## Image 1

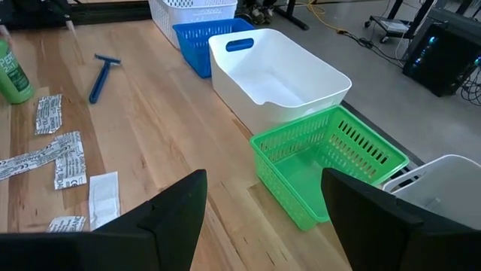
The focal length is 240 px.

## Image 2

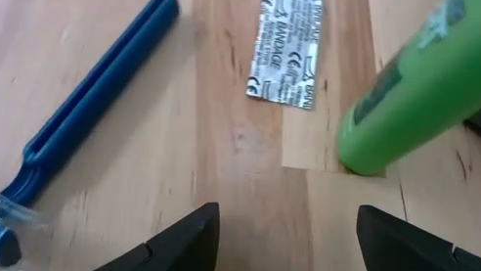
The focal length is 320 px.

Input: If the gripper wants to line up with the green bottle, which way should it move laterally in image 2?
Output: Right
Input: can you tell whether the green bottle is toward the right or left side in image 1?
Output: Left
